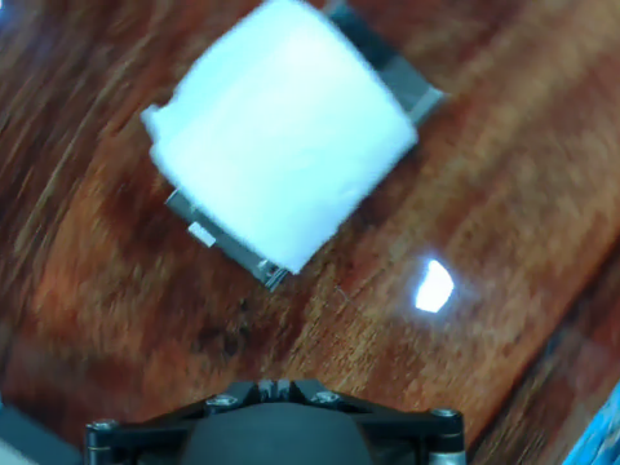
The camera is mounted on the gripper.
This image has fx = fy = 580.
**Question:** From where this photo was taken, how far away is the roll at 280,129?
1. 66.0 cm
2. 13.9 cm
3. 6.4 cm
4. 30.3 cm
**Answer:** 4

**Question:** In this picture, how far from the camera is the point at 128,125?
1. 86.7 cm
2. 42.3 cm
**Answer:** 2

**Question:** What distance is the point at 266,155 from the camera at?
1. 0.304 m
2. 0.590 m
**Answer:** 1

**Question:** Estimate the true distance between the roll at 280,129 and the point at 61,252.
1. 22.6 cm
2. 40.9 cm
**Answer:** 1

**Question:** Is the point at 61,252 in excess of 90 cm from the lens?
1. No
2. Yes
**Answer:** 1

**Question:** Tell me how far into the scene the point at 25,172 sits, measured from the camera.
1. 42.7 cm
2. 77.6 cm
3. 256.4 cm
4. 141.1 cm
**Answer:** 1

